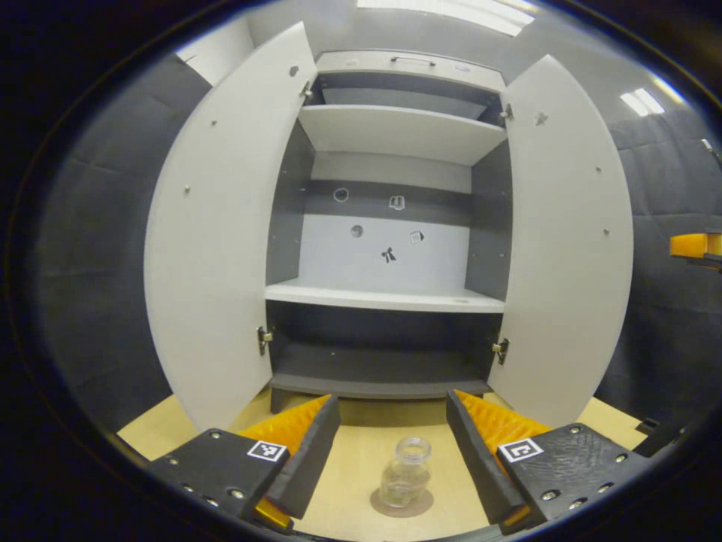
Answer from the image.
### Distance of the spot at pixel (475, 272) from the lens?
24 inches.

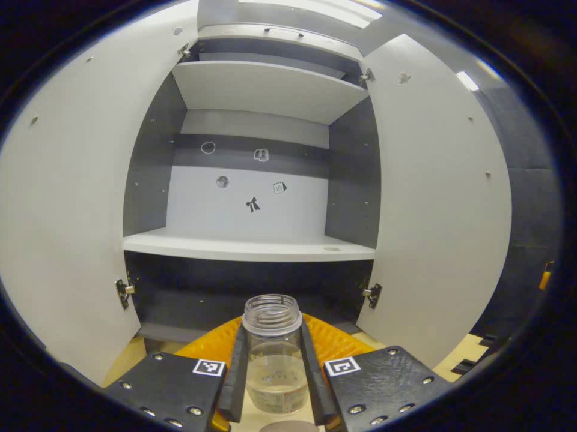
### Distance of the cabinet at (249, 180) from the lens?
22 inches.

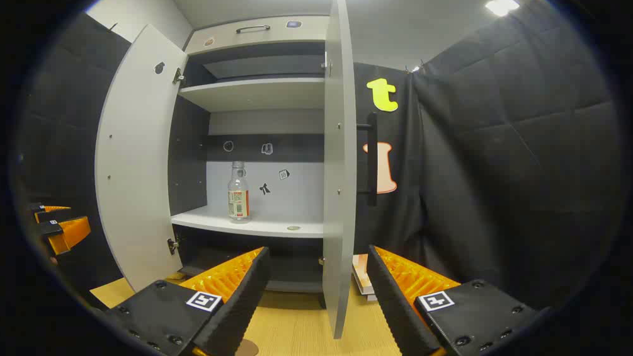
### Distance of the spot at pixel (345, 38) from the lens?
8 inches.

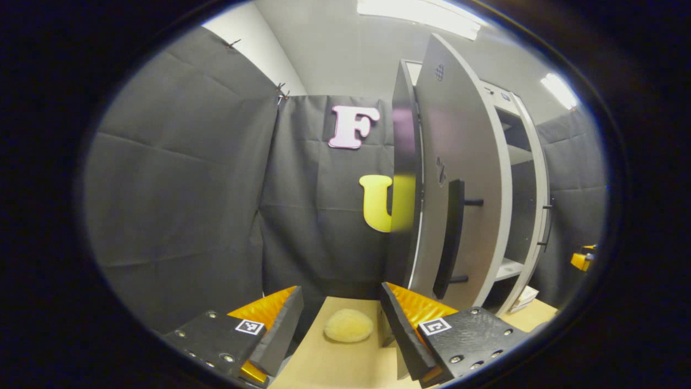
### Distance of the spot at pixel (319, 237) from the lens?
32 inches.

